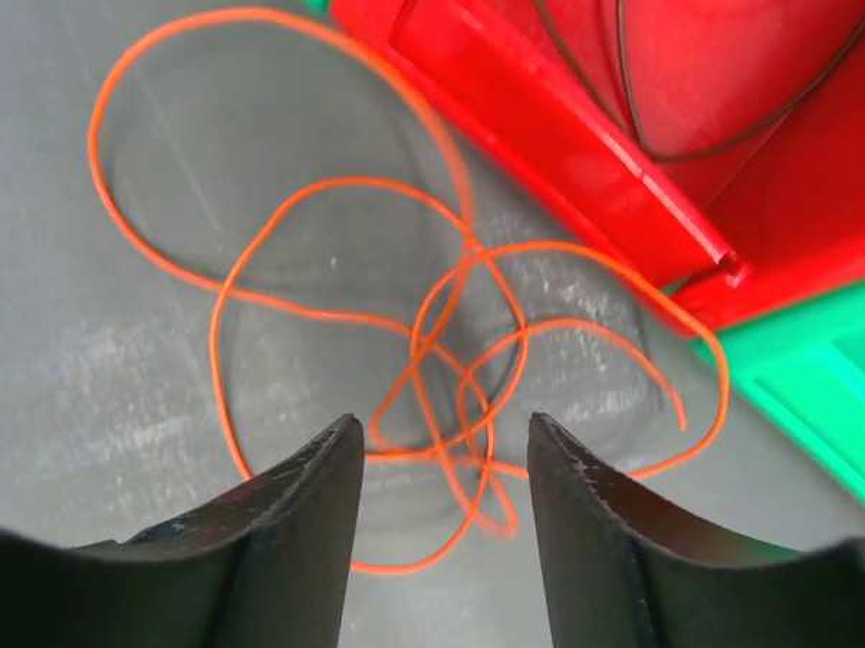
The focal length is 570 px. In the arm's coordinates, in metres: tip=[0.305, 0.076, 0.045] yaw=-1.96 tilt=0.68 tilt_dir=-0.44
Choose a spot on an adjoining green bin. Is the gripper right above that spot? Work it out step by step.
Adjoining green bin: at (828, 365)
Going straight down, the gripper lands at: (442, 391)
Error right in the image ≈ 0.092 m
Error up in the image ≈ 0.020 m
Image right, in the arm's axes = (cos(yaw), sin(yaw)) = (cos(-1.96), sin(-1.96)) = (-0.379, -0.925)
Image up, in the arm's axes = (-sin(yaw), cos(yaw)) = (0.925, -0.379)
Move = error right × image right + error up × image up = 0.092 × (-0.379, -0.925) + 0.020 × (0.925, -0.379) = (-0.016, -0.093) m
Goal = tip + move = (0.305, 0.076) + (-0.016, -0.093) = (0.289, -0.017) m
Length of the move = √((-0.016)² + (-0.093)²) = 0.094 m
Lined up (within 0.02 m)? 0.094 ≥ 0.02, so no
